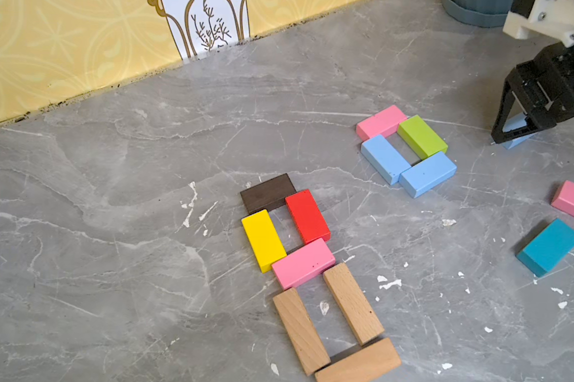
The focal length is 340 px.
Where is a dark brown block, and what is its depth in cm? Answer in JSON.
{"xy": [266, 196], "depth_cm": 38.1}
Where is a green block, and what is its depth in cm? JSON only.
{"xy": [423, 140], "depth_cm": 40.5}
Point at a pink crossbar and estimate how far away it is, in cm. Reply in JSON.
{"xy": [380, 123], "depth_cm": 42.3}
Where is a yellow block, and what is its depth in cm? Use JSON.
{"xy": [260, 229], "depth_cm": 36.0}
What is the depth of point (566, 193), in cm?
36.2
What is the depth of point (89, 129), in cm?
46.1
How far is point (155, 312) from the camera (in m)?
0.34
